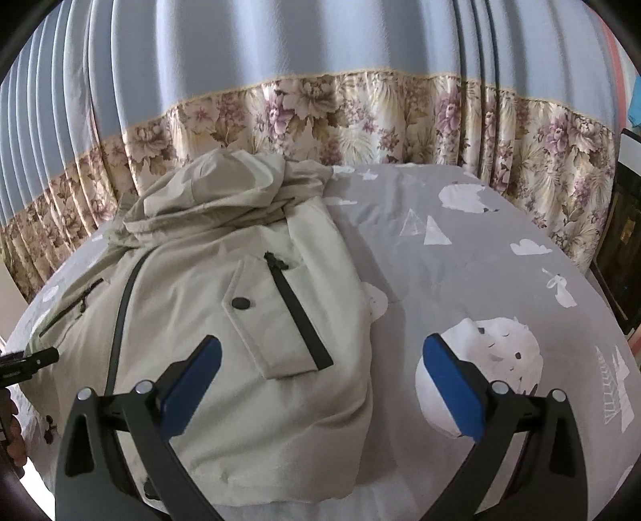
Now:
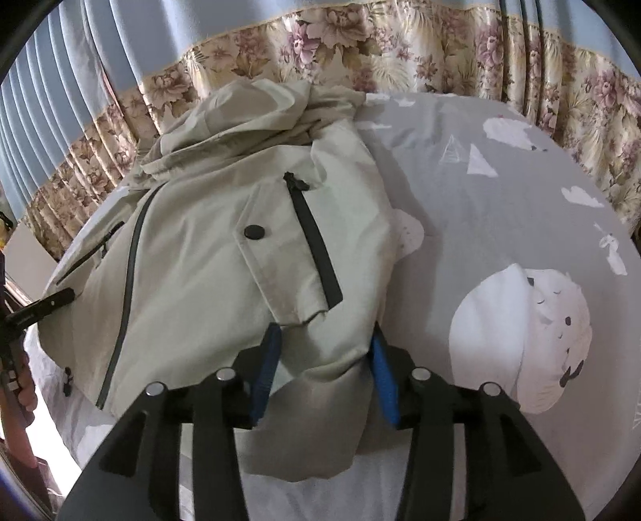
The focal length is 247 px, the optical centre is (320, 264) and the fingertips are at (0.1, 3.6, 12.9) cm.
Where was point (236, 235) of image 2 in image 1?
[225, 305]
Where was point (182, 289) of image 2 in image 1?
[173, 350]
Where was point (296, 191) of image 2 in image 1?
[276, 270]
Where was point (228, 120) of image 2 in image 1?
[212, 192]
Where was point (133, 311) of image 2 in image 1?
[122, 366]
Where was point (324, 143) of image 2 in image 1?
[298, 223]
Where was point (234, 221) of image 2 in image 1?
[222, 292]
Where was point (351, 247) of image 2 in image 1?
[333, 319]
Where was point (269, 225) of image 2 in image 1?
[254, 297]
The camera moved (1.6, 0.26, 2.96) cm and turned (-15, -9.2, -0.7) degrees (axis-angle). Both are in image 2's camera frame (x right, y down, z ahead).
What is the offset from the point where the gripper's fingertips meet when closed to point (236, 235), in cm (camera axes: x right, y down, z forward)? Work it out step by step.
Match in image 1: (225, 305)
Lens distortion: too large to triangulate
Depth ≈ 16.2 cm
Right of the camera ≈ -5.8 cm
Down from the camera ≈ -2.0 cm
From the fingertips = (right, down, depth) - fingertips = (-5.8, -2.0, 16.2) - (0.1, 3.6, 12.9) = (-5.9, -5.6, 3.3) cm
Between the fingers? no
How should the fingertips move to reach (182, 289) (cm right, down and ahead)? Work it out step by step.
Match in image 1: (173, 350)
Lens distortion: too large to triangulate
Depth ≈ 15.3 cm
Right of the camera ≈ -9.7 cm
Down from the camera ≈ 1.8 cm
From the fingertips = (right, down, depth) - fingertips = (-9.7, 1.8, 15.3) - (0.1, 3.6, 12.9) = (-9.8, -1.8, 2.4) cm
Between the fingers? no
